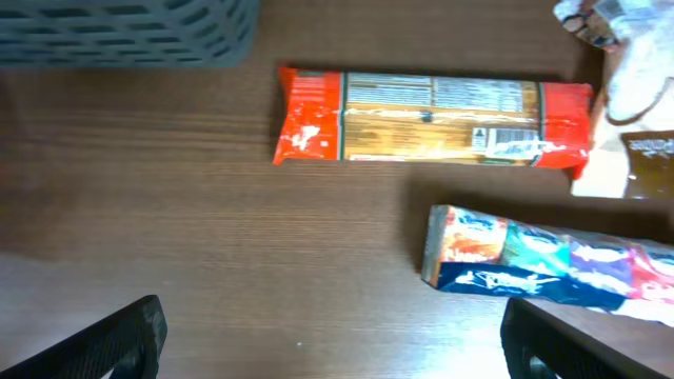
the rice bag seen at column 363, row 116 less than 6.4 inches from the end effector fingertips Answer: No
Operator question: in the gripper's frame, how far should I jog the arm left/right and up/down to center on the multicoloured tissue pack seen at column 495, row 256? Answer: 13.1 centimetres right, then 9.4 centimetres down
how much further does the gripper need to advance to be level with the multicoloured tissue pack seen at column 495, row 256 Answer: 15.9 centimetres
